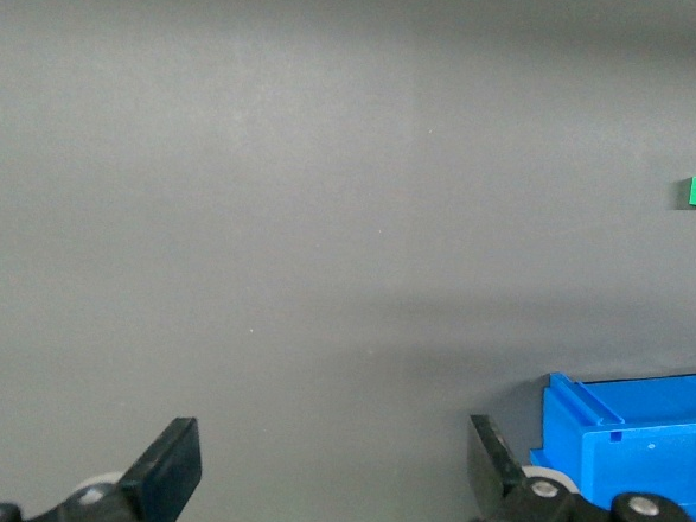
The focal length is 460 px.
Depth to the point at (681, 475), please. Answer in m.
That's 0.631 m.
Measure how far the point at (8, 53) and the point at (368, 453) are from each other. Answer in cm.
Somewhere around 66.7 cm.
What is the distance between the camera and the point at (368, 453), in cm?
Its depth is about 63.5 cm.
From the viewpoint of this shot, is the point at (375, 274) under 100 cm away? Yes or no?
Yes.
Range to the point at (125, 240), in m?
Roughly 0.587 m from the viewpoint.
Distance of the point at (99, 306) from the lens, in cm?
Close to 60.3 cm.
